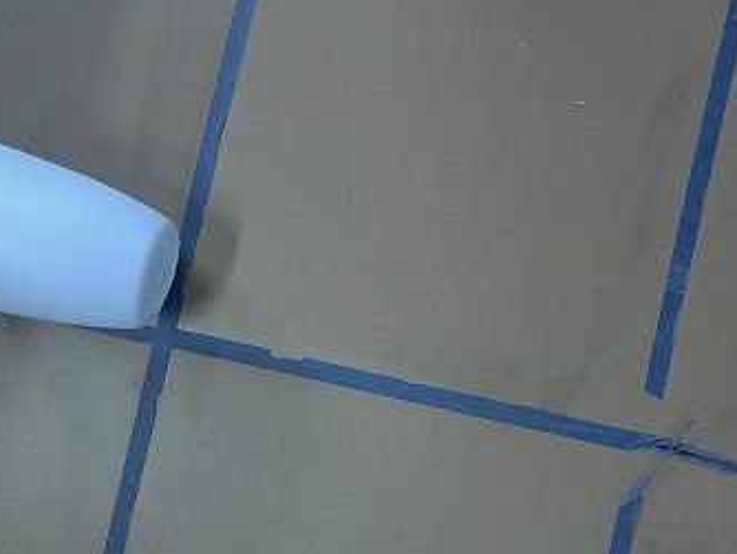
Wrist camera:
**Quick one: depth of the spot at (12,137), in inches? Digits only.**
21.6

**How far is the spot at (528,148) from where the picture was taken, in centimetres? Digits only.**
50.6

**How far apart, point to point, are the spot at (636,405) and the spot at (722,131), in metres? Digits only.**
0.142

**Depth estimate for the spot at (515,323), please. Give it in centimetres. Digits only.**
50.3

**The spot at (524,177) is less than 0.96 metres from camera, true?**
yes

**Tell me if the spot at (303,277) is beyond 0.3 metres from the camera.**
yes

